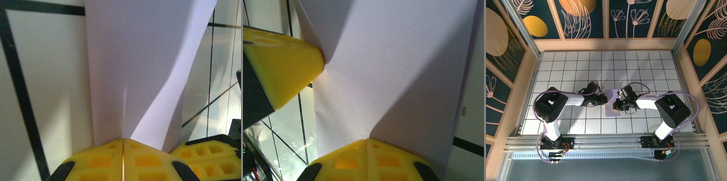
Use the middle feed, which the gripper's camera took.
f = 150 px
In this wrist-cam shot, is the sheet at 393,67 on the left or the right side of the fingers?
Right.
